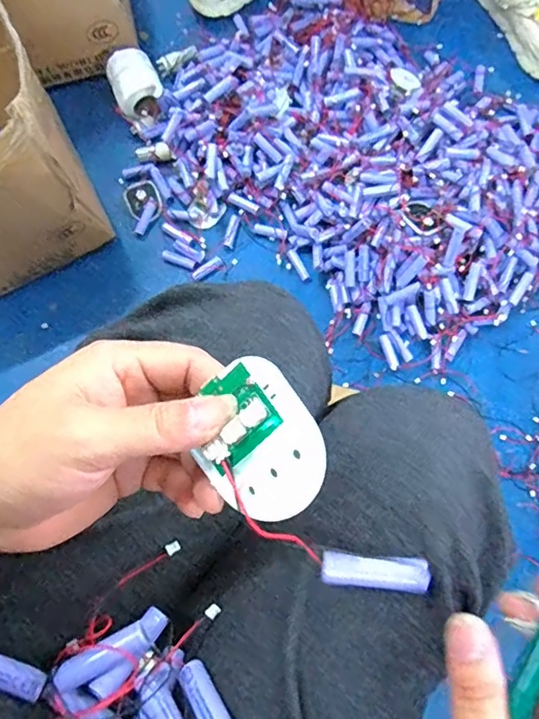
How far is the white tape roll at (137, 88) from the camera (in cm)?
81.1
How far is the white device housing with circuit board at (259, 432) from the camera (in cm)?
19.5
